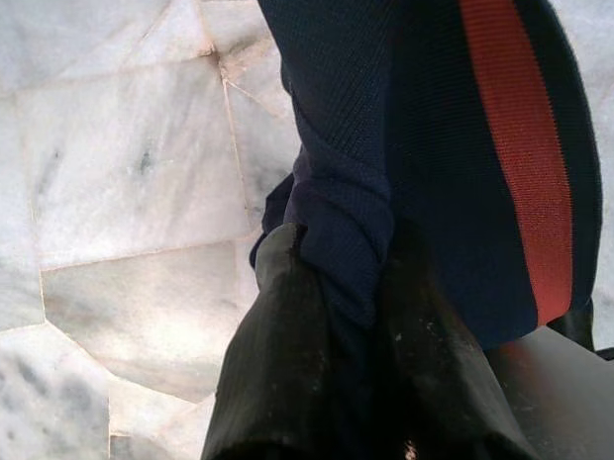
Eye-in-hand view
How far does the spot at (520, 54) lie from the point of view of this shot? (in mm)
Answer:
80 mm
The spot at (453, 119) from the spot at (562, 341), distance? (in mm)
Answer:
97 mm
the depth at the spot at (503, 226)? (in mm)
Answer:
99 mm
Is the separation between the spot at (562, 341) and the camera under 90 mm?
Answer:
no
